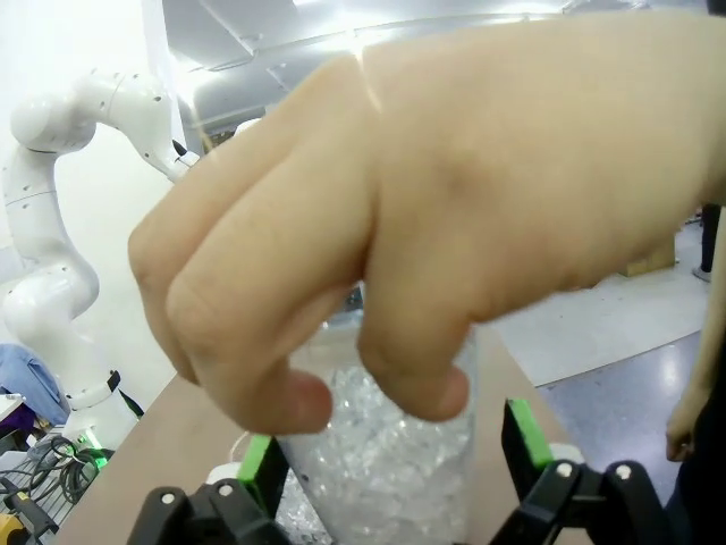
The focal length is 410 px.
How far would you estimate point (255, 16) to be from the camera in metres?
3.009

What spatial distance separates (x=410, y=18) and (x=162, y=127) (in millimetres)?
4073

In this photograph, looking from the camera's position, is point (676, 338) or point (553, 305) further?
point (553, 305)

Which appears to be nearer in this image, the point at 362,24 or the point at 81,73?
the point at 81,73

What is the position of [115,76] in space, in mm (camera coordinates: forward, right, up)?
(539, -393, 344)

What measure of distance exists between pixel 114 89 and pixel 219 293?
0.677 meters

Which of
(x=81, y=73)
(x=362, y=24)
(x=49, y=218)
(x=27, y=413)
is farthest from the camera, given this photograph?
(x=362, y=24)

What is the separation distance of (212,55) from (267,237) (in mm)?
4319

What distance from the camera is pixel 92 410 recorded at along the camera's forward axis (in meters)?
0.674

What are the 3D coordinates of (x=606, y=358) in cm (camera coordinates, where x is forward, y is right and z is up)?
(202.9, 143.1, -41.0)

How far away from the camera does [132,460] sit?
0.482 meters

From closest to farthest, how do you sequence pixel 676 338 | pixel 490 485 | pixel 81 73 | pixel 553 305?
1. pixel 490 485
2. pixel 81 73
3. pixel 676 338
4. pixel 553 305

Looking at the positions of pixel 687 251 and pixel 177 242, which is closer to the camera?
pixel 177 242

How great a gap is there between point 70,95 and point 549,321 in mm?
2868

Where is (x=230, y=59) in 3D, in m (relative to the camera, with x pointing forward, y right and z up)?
(3.727, -1.282, 2.348)

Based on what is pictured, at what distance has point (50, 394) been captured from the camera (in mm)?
1853

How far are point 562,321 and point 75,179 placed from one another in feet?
9.849

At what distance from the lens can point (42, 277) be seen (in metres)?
0.597

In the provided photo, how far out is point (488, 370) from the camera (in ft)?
1.659

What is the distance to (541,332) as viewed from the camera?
2562 mm

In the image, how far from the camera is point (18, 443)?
5.549 feet

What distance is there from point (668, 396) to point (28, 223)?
2.379 m

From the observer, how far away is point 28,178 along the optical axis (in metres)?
0.541
